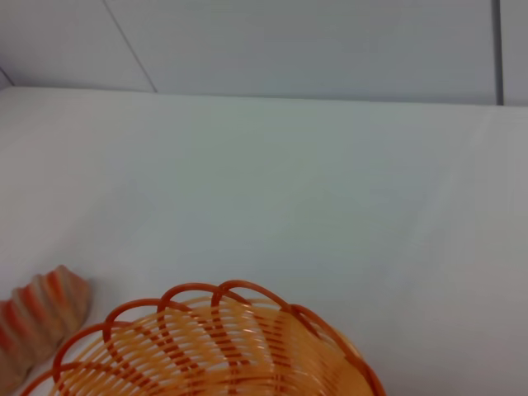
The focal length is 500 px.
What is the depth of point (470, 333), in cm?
28.5
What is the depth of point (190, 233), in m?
0.437
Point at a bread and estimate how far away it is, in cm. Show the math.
Position in the image: (38, 318)
Edges: (8, 299), (55, 351)
Span in the image = sqrt((55 - 8)**2 + (351 - 299)**2) = 70 px
Physical span ~ 5.4 cm
Distance = focal length * physical span / span in the image = 500 * 5.4 / 70 = 38.6 cm
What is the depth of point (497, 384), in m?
0.261
